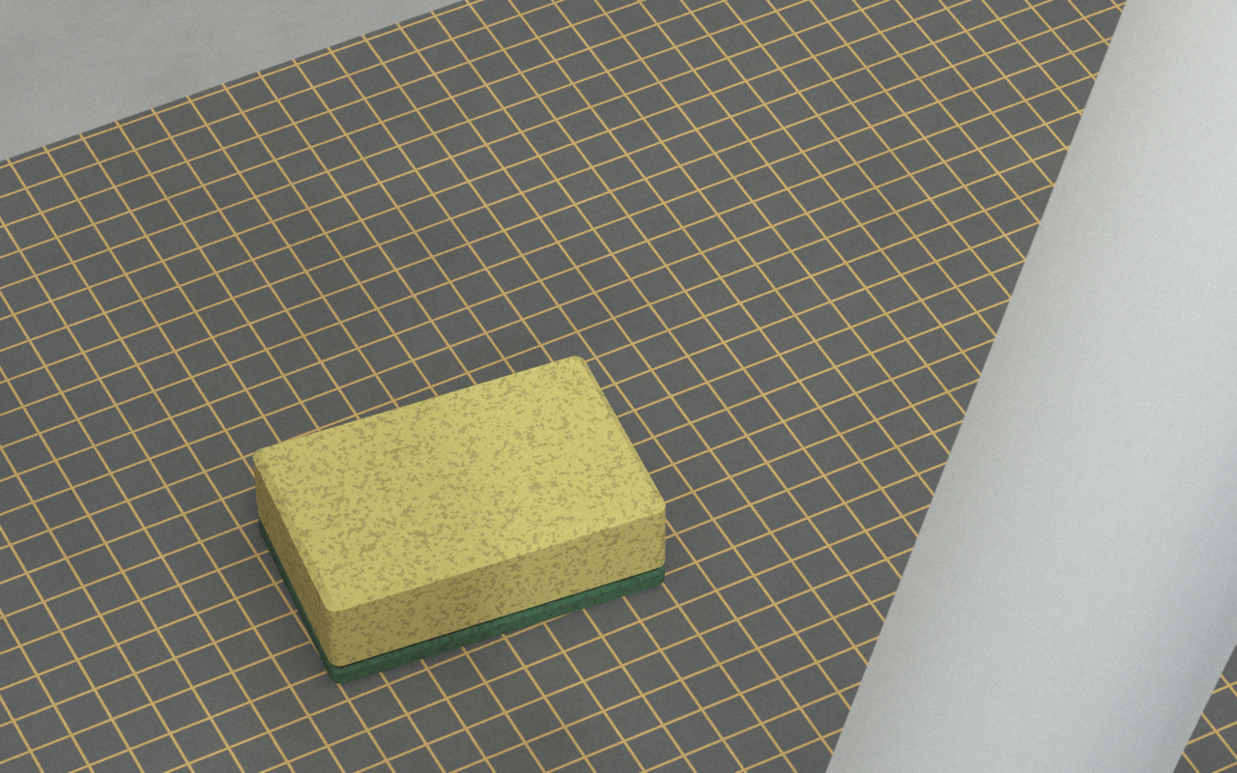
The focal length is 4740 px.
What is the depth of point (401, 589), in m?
1.192
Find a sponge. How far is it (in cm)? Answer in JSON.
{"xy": [459, 518], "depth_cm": 120.7}
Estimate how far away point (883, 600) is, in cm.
122.9
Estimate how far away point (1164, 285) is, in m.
0.665
